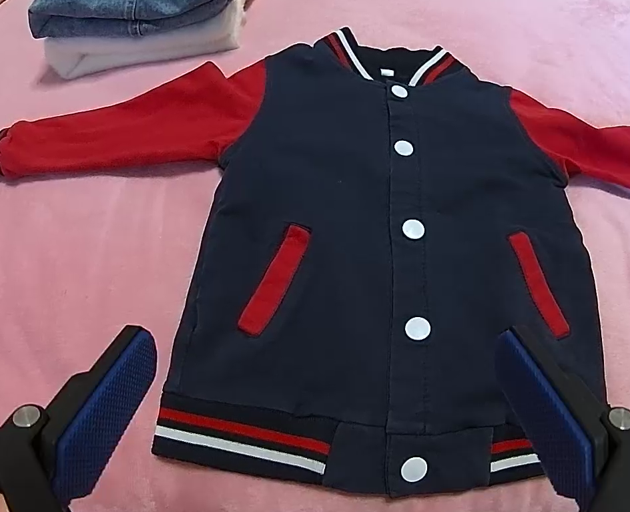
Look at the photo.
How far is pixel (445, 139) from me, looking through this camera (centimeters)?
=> about 34.0 centimeters
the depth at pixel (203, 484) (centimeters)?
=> about 22.4 centimeters
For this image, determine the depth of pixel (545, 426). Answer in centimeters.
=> about 8.0 centimeters
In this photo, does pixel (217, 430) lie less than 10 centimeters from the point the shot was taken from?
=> no
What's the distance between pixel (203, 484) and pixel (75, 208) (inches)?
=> about 9.8 inches
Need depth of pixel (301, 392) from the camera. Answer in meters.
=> about 0.245 meters
